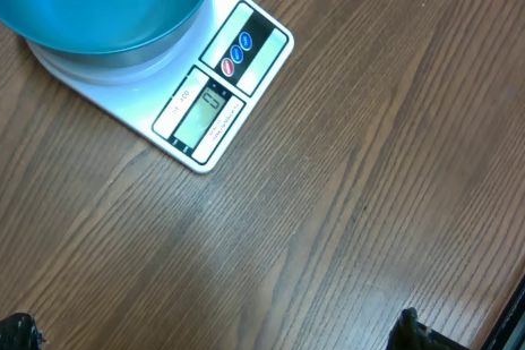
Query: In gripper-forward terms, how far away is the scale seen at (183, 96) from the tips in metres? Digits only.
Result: 0.247
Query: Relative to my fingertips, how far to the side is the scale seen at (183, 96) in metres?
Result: left: 0.029
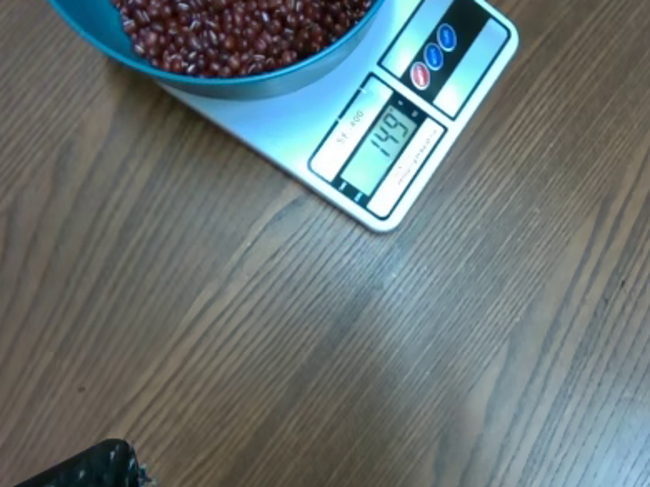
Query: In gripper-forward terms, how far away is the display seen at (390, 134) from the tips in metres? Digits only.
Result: 0.248
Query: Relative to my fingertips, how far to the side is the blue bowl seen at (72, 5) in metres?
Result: left: 0.143
